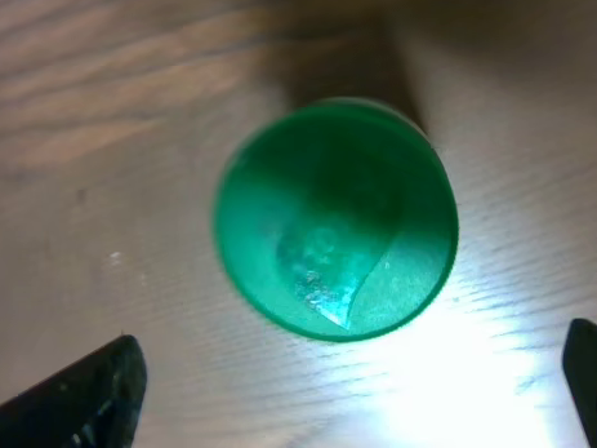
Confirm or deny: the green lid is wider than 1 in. Yes.
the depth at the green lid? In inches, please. 4.1
